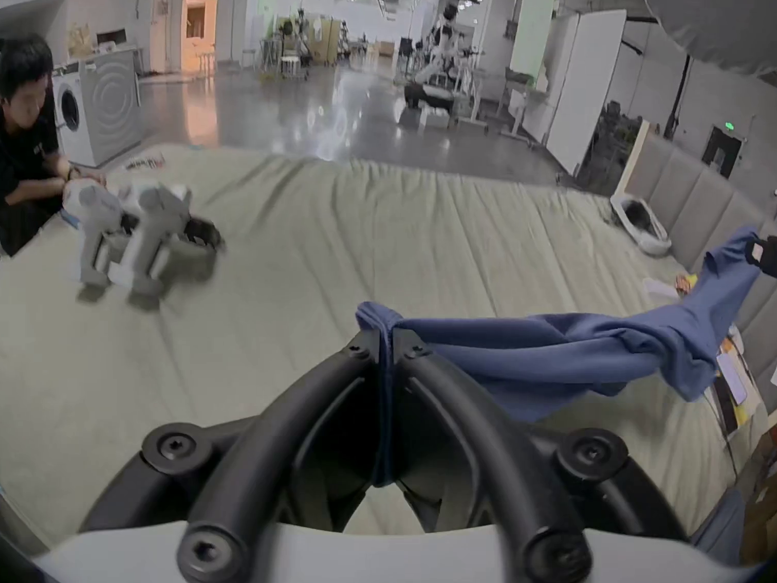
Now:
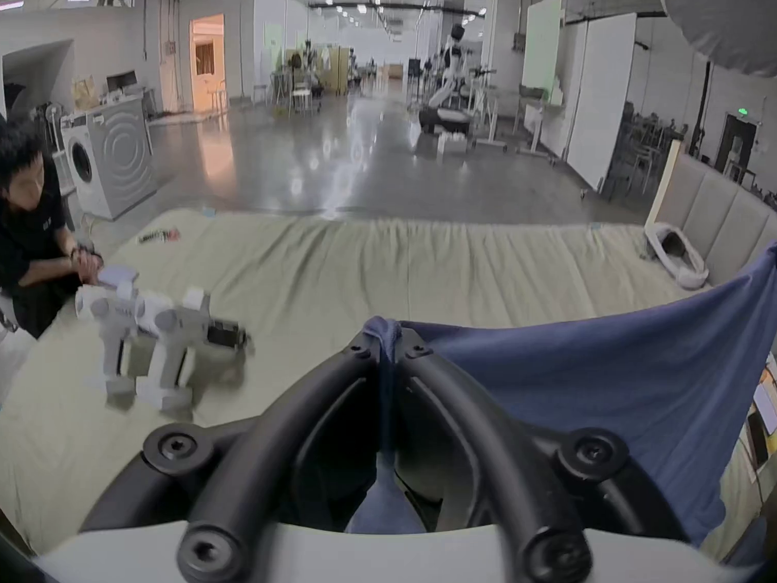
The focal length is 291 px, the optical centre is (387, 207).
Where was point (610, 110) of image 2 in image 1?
[589, 97]
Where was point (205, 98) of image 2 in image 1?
[193, 61]
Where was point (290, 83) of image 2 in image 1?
[279, 49]
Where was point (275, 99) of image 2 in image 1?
[263, 65]
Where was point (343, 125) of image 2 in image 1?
[329, 96]
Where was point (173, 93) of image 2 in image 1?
[161, 54]
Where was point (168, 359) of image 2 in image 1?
[144, 241]
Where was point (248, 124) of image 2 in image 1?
[235, 87]
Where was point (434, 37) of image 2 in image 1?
[428, 19]
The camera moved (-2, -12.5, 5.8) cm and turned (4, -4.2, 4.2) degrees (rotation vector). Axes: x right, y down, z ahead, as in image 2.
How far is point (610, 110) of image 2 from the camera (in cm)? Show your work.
Same point in image 1: (589, 97)
Lens distortion: too large to triangulate
Depth by eye ≈ 211.9 cm
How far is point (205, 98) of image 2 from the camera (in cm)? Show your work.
Same point in image 1: (193, 61)
Lens distortion: too large to triangulate
Depth by eye ≈ 576.3 cm
